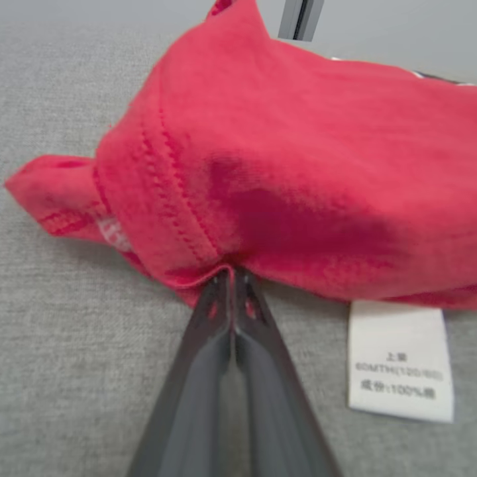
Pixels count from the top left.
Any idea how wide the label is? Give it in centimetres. 3.1 cm.
